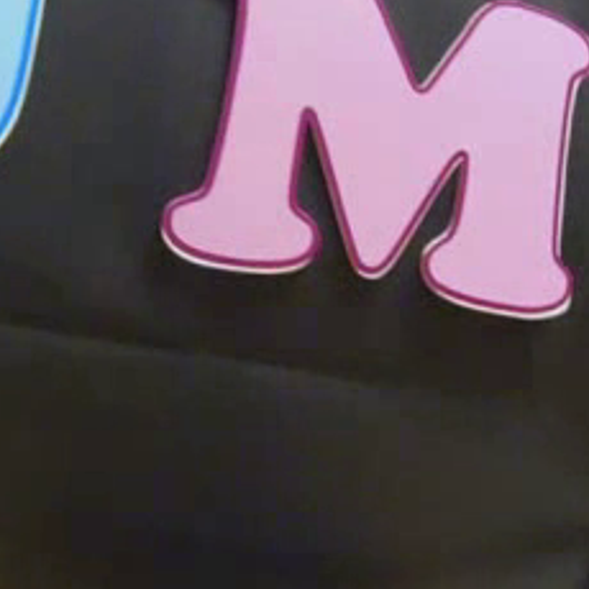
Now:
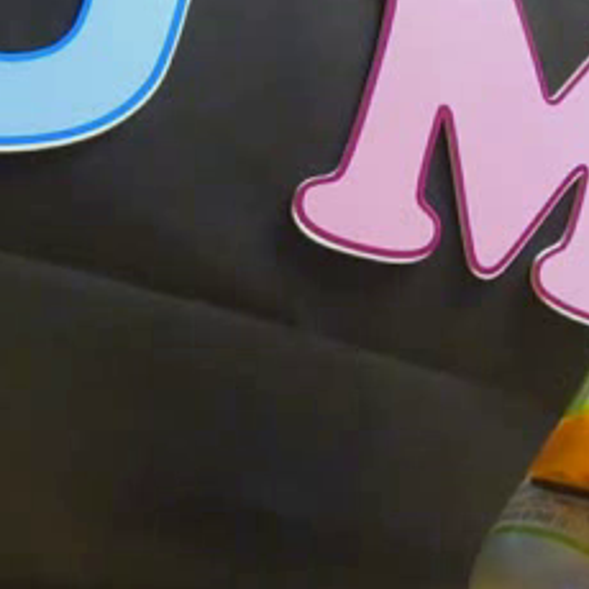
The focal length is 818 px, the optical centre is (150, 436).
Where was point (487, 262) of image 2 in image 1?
[372, 261]
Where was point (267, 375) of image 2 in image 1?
[158, 399]
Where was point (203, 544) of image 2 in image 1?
[119, 573]
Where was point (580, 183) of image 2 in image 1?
[460, 169]
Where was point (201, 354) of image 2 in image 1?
[88, 386]
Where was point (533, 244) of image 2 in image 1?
[418, 237]
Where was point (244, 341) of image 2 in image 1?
[130, 368]
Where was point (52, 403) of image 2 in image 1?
out of view
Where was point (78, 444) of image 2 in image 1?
out of view
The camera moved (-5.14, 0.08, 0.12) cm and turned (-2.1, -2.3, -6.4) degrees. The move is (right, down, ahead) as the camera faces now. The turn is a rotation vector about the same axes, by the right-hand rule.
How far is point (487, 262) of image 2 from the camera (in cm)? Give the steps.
Match in image 1: (372, 261)
Lens distortion: too large to triangulate
Estimated depth ≈ 59.1 cm
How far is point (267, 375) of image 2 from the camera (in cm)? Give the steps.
Match in image 1: (158, 399)
Lens distortion: too large to triangulate
Estimated depth ≈ 59.2 cm
